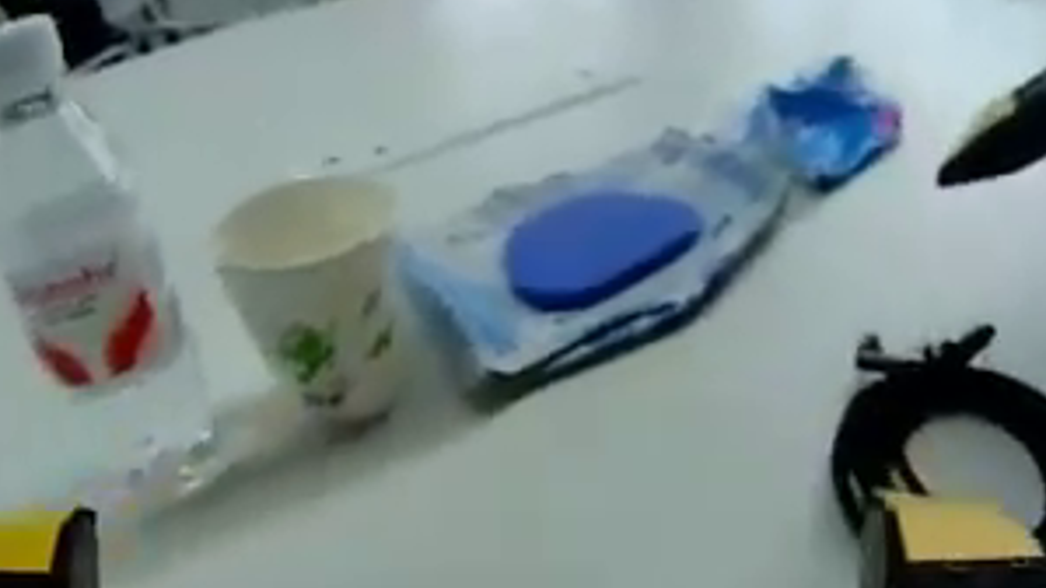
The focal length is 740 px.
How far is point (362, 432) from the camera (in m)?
0.278
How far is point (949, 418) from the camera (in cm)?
22.7
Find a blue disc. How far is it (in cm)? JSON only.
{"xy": [585, 246], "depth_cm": 35.1}
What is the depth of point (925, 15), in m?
0.687
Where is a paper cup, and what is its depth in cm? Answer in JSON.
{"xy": [299, 225], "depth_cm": 28.3}
